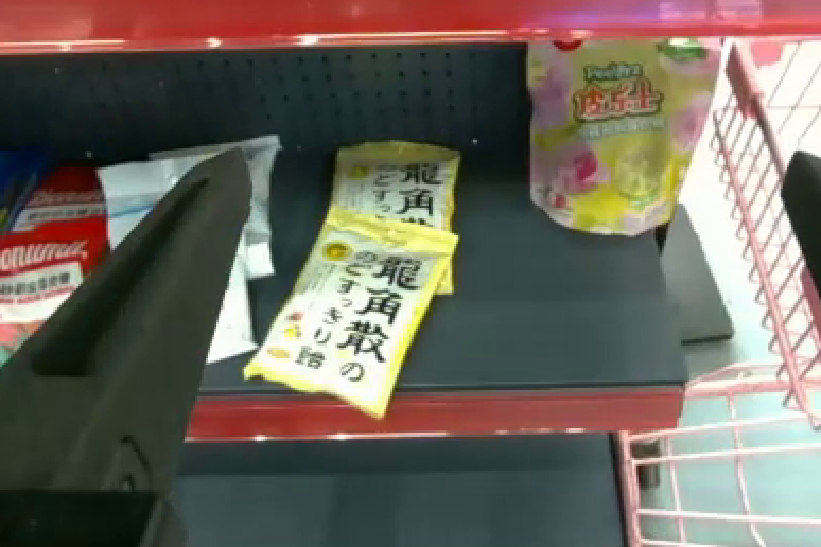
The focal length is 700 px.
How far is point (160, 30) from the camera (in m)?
0.300
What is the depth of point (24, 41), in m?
0.299
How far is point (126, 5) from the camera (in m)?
0.295
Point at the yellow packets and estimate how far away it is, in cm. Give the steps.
Position in the image: (368, 293)
Opposite edges: (295, 281), (414, 332)
Apparent span = √((414 − 295)² + (332 − 281)²) = 129 px
True span ≈ 12.4 cm
Depth = focal length × true span / apparent span = 700 × 12.4 / 129 = 67.3 cm
